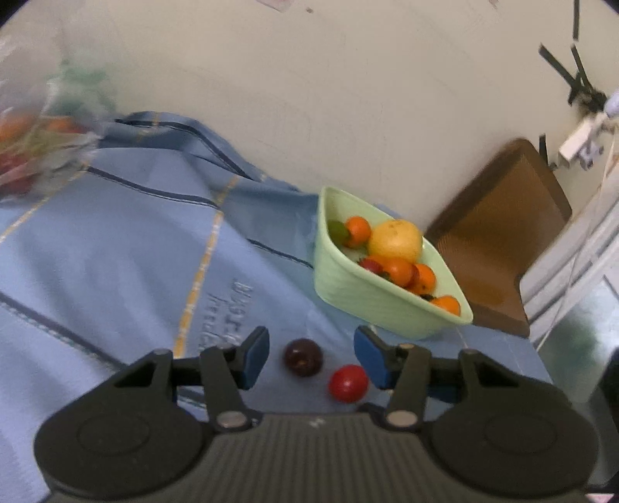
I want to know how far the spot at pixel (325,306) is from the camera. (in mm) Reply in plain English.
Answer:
Seen from the camera, the spot at pixel (325,306) lies at a depth of 241 millimeters.
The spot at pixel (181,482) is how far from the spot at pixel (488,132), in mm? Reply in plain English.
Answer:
The distance of the spot at pixel (488,132) from the spot at pixel (181,482) is about 464 millimeters.
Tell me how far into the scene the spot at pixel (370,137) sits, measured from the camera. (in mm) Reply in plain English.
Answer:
From the look of it, the spot at pixel (370,137) is 327 millimeters from the camera.
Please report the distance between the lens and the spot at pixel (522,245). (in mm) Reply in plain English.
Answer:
From the lens, the spot at pixel (522,245) is about 491 millimeters away.
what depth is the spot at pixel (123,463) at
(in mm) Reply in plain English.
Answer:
From where the picture was taken, the spot at pixel (123,463) is about 36 millimeters away.
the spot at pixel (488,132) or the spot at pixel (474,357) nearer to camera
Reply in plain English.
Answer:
Looking at the spot at pixel (488,132) and the spot at pixel (474,357), the camera sits closer to the spot at pixel (474,357).
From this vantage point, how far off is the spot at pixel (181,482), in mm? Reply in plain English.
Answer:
Seen from the camera, the spot at pixel (181,482) lies at a depth of 36 millimeters.
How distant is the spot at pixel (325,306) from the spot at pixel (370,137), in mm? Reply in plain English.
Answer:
The segment joining the spot at pixel (370,137) and the spot at pixel (325,306) has a length of 219 millimeters.
